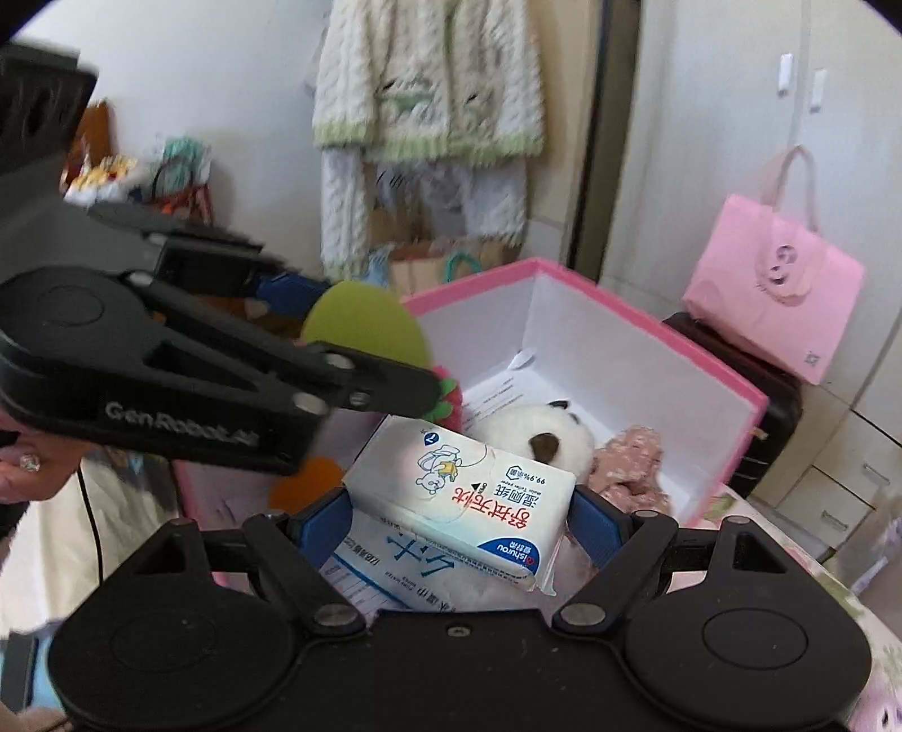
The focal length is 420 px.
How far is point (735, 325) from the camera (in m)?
0.64
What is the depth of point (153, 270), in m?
0.10
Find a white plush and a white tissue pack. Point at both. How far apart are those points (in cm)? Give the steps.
White plush: pixel (521, 431), depth ≈ 23.5 cm
White tissue pack: pixel (490, 507), depth ≈ 12.3 cm
Gap in the image plane ≈ 3.0 cm
Depth gap = 23.5 − 12.3 = 11.2 cm
Straight-line distance = √(gap in the image plane² + depth gap²) = √(3.0² + 11.2²) = 11.6 cm
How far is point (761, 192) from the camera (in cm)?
59.2
